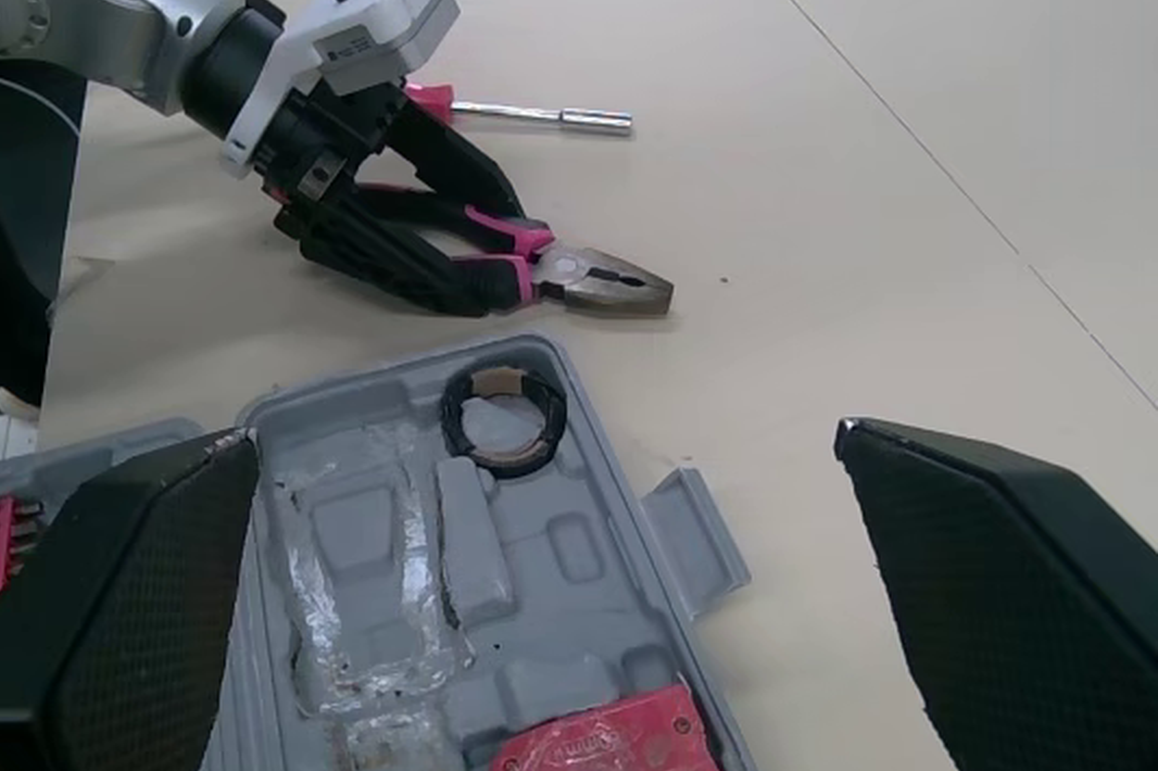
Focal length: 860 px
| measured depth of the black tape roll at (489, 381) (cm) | 30.9 |
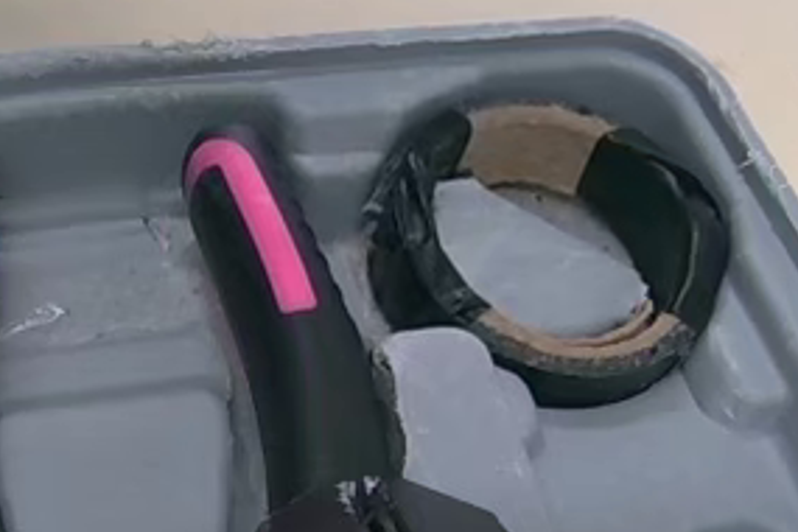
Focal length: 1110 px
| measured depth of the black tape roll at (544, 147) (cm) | 14.5 |
